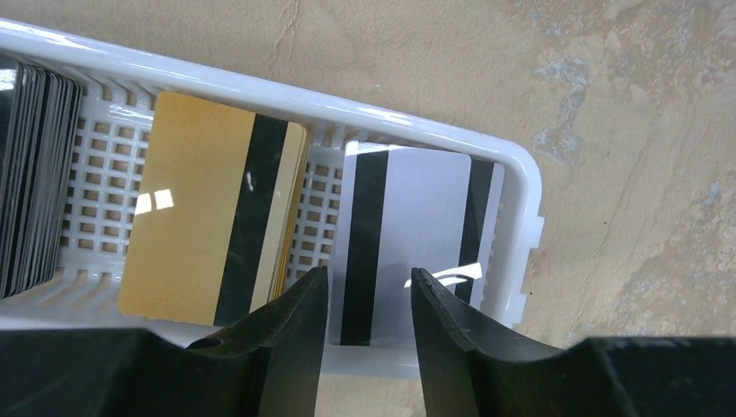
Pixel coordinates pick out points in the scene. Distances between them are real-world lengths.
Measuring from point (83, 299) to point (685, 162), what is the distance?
0.322 m

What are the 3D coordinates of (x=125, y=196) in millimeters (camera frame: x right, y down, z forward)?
(-109, -7, 164)

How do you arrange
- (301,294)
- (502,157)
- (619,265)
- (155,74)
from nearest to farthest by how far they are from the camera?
(301,294) < (155,74) < (502,157) < (619,265)

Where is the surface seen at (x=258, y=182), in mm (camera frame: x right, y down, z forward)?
(-45, -12, 146)

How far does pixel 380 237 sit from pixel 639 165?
0.168 meters

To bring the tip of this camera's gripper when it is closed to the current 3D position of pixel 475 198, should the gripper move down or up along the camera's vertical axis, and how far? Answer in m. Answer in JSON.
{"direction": "up", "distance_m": 0.033}

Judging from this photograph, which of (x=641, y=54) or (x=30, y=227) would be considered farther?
(x=641, y=54)

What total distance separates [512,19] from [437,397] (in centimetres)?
18.7

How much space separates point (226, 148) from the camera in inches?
5.60

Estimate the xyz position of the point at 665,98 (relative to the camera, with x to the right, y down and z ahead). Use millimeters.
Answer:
(169, -67, 217)

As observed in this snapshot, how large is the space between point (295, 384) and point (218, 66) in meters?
0.145

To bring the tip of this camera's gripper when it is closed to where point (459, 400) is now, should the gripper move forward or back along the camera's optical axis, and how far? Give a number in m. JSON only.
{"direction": "back", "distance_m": 0.081}

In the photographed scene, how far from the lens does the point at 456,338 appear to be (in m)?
0.078

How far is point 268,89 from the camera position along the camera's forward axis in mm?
136

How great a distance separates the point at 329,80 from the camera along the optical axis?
18.0cm

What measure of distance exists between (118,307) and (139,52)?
0.305ft

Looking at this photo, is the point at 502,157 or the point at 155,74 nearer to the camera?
the point at 155,74

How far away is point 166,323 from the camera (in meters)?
0.148

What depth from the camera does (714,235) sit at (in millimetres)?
235

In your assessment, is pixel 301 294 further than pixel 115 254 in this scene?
No

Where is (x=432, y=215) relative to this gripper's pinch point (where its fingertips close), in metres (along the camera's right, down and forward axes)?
(0.027, -0.025, 0.014)

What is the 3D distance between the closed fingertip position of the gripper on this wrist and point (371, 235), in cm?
2.0

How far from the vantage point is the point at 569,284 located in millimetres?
219

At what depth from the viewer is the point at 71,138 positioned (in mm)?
154

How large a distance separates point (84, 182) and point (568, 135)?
0.782 feet

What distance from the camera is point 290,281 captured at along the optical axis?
0.184 m

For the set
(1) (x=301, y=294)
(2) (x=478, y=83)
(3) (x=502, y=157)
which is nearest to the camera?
(1) (x=301, y=294)
